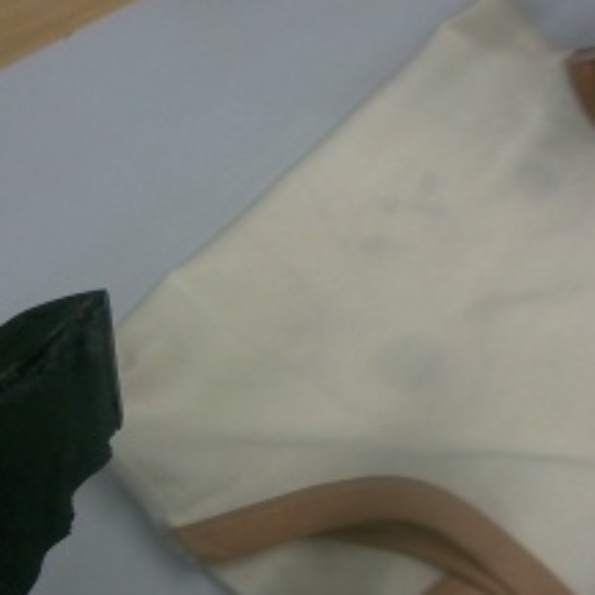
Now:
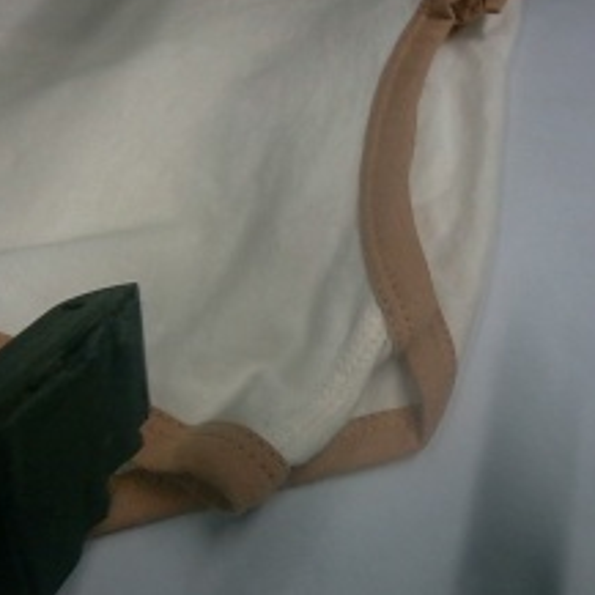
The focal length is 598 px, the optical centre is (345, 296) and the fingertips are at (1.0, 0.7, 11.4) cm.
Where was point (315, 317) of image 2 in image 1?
out of view
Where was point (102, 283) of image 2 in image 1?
[571, 510]
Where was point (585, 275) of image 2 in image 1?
out of view
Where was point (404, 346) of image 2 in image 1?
out of view
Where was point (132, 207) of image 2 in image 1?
[581, 440]
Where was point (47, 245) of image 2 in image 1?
[521, 456]
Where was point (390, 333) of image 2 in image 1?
out of view
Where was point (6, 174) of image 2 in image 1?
[477, 375]
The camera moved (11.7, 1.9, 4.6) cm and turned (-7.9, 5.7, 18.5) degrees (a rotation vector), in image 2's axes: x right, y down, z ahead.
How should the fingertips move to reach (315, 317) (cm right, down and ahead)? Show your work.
Same point in image 1: out of view, so can't triangulate
Depth by eye ≈ 13.7 cm
Right of the camera = (x - centre x) · depth / focal length = (315 - 345) · 13.7 / 598 = -0.7 cm
Down from the camera = (y - centre y) · depth / focal length = (317 - 296) · 13.7 / 598 = 0.5 cm
Offset = (right, down, depth) - fingertips = (-0.7, 0.5, 13.7) - (1.0, 0.7, 11.4) = (-1.7, -0.2, 2.3) cm
Between the fingers? no
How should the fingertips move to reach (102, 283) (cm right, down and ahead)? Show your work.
Same point in image 1: (571, 510)
Lens distortion: small
With the camera's turn undone = (571, 510) rotated by (7.9, -5.7, -18.5) degrees = (540, 349)
Parallax in x = 540 - 102 = 438 px
Pixels from centre = 540 - 345 = 195 px
Depth = (focal length · move right - pixels from centre · move ahead) / parallax = (598 · 11.7 - 195 · 4.6) / 438 = (6996.6 - 897) / 438 = 6099.6 / 438 = 13.9 cm
Right of the camera = (x - centre x) · depth / focal length = (102 - 345) · 13.9 / 598 = -5.6 cm
Down from the camera = (y - centre y) · depth / focal length = (283 - 296) · 13.9 / 598 = -0.3 cm
Offset = (right, down, depth) - fingertips = (-5.6, -0.3, 13.9) - (1.0, 0.7, 11.4) = (-6.6, -1.0, 2.5) cm
Between the fingers? no
